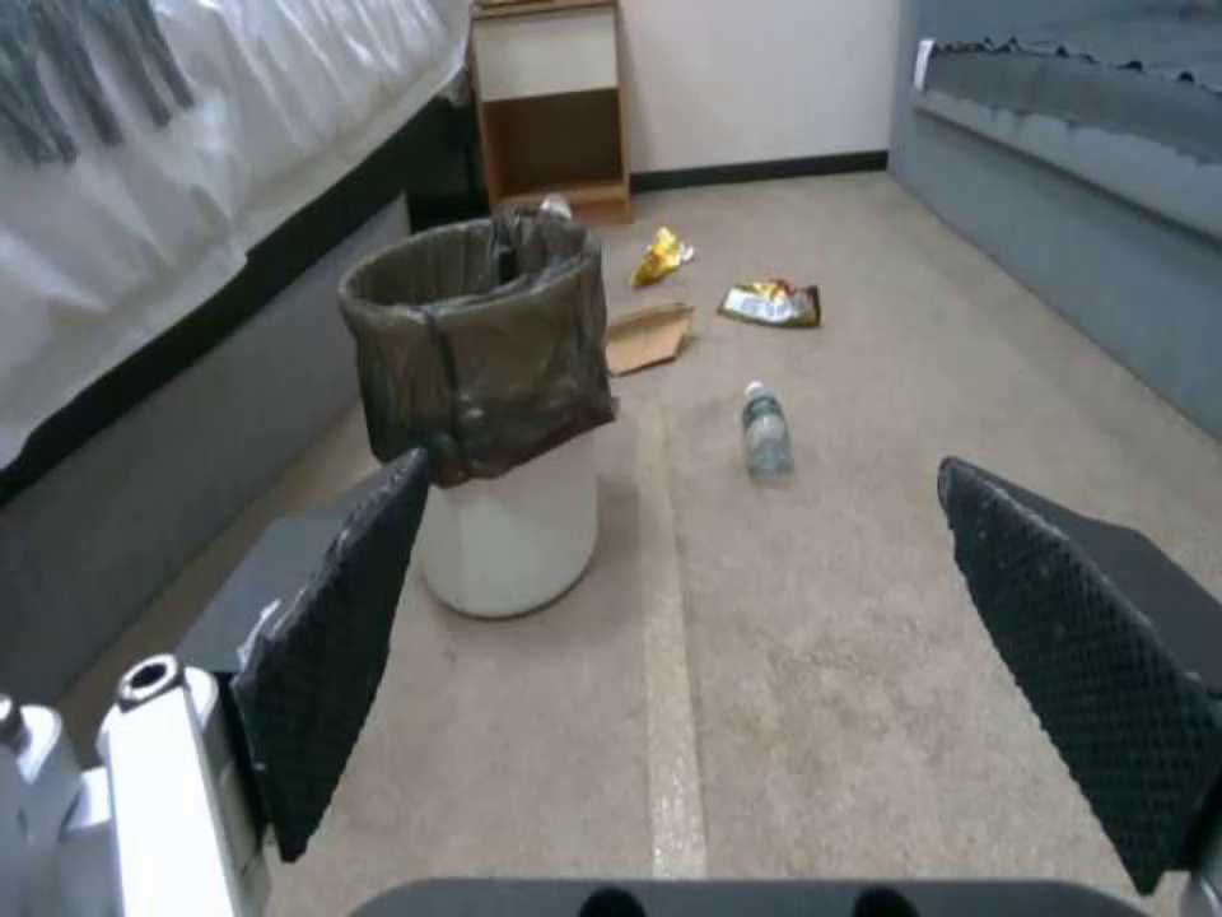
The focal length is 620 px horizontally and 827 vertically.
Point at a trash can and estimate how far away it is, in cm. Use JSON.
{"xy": [477, 320], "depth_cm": 48.0}
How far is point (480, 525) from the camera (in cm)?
55.8
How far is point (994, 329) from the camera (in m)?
1.003
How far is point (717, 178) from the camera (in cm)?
187.2
